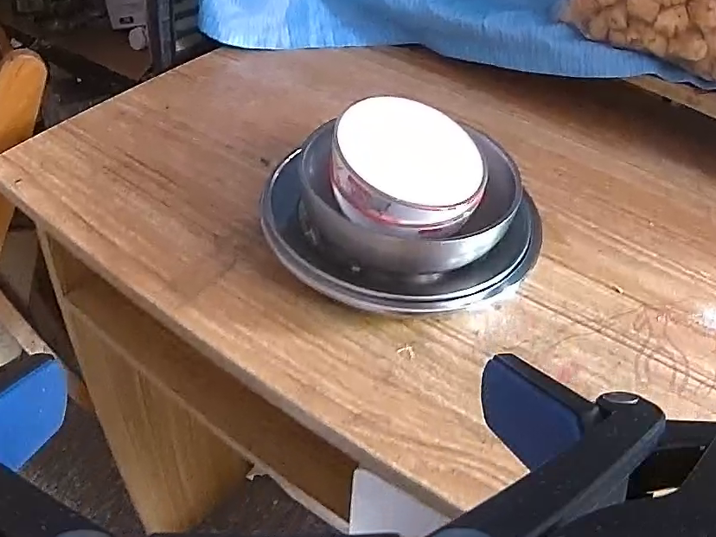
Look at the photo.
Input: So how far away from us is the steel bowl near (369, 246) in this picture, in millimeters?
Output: 332 millimeters.
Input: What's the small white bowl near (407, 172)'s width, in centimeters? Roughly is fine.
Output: 9 centimeters.
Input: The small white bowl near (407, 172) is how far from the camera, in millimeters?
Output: 338 millimeters.
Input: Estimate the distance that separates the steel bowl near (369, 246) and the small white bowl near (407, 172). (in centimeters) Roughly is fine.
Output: 4 centimeters.
